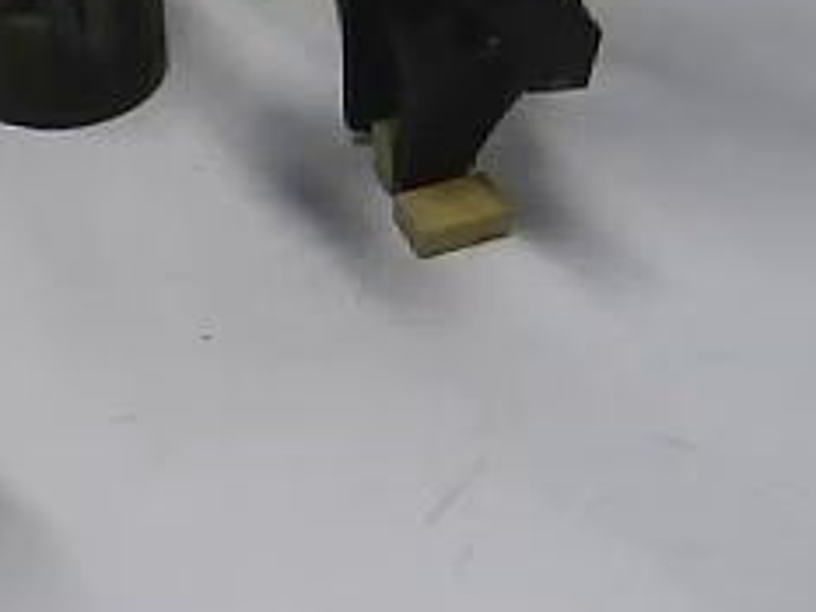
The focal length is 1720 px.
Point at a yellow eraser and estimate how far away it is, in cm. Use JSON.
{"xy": [453, 215], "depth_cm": 53.6}
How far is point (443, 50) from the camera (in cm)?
48.7
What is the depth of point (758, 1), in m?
0.626
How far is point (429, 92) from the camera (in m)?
0.500
